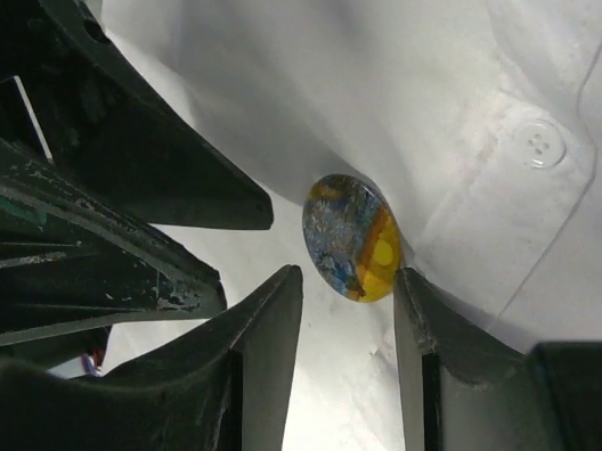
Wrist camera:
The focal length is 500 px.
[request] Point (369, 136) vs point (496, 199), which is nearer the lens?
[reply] point (496, 199)
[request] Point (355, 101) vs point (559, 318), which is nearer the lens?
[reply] point (559, 318)
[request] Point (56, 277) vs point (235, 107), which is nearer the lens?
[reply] point (56, 277)
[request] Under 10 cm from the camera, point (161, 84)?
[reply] No
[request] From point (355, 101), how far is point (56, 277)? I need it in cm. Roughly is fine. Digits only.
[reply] 9
